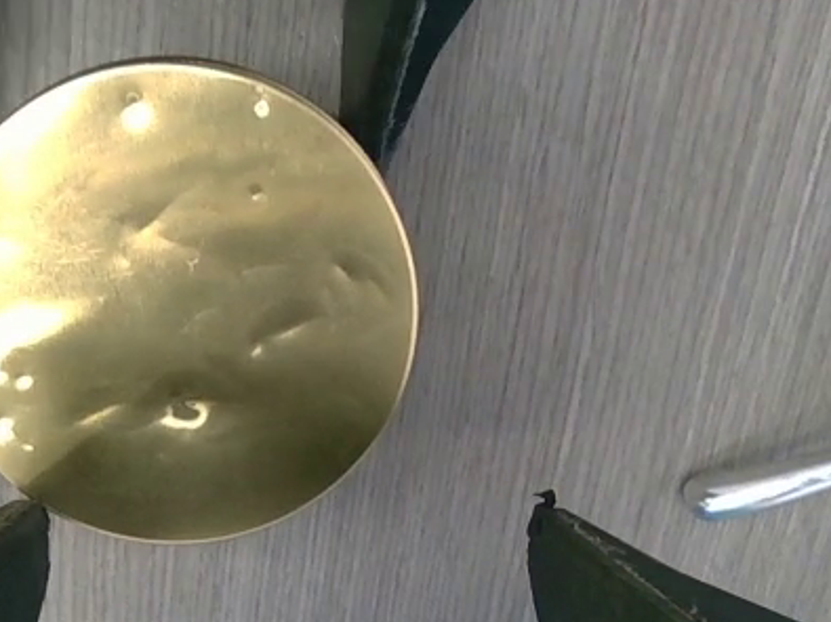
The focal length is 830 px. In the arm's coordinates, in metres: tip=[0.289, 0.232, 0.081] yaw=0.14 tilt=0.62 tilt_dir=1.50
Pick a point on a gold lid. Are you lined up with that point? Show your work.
Gold lid: at (173, 295)
Going straight down, the gripper lands at: (283, 528)
Gap right in the image: about -0.018 m
Gap up in the image: about 0.042 m
Image right, in the arm's axes = (cos(yaw), sin(yaw)) = (cos(0.14), sin(0.14)) = (0.990, 0.140)
Image up, in the arm's axes = (-sin(yaw), cos(yaw)) = (-0.140, 0.990)
Move = gap right * image right + gap up * image up = -0.018 * (0.990, 0.140) + 0.042 * (-0.140, 0.990) = (-0.024, 0.039) m
New position = tip + move = (0.289, 0.232) + (-0.024, 0.039) = (0.265, 0.271) m
Length of the move = sqrt((-0.024)^2 + 0.039^2) = 0.046 m
Lined up (within 0.02 m)? 0.046 >= 0.02, so no
